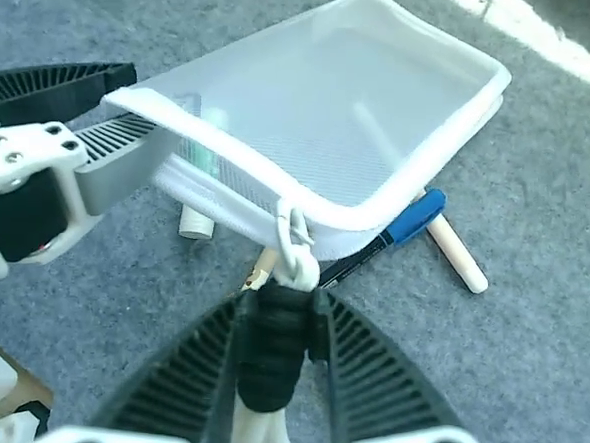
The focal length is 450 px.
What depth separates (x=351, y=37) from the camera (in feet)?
1.015

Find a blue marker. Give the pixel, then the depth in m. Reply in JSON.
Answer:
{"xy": [403, 228], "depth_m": 0.258}

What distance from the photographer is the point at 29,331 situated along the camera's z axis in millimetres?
268

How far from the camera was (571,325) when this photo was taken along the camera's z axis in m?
0.256

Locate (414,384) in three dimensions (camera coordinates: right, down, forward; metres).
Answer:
(0.024, 0.032, 0.089)

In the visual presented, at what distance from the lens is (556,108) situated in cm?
29.9

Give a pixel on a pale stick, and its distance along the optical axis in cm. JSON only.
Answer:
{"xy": [457, 258], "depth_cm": 26.3}

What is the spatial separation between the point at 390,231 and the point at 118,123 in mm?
152

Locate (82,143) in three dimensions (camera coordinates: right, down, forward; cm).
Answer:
(-7.3, -2.7, 15.8)

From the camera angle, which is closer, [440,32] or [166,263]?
[166,263]

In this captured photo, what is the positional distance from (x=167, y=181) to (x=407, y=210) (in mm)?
139

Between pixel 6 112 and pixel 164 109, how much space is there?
5.8 cm

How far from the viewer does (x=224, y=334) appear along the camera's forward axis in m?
0.107

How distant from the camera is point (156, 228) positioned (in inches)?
11.21

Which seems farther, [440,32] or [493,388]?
[440,32]

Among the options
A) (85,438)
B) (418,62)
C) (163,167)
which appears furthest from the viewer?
(418,62)

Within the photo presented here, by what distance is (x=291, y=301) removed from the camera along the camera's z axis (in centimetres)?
11.9

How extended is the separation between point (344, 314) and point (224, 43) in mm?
266

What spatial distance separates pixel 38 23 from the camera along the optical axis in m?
0.336
